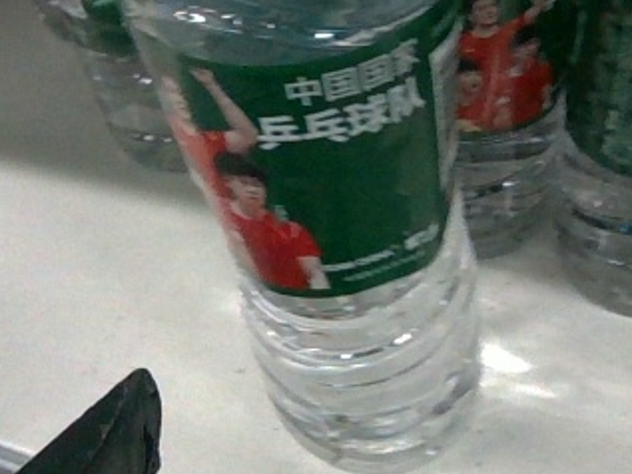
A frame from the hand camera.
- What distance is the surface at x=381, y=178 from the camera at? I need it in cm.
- 13.9 cm.
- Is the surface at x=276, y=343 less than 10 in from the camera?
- Yes.
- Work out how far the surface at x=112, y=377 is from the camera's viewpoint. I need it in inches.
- 10.7 in.
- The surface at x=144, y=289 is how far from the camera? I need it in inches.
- 11.6 in.
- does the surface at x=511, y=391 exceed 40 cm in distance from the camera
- No.
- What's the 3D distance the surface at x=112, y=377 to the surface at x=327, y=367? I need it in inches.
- 4.4 in.
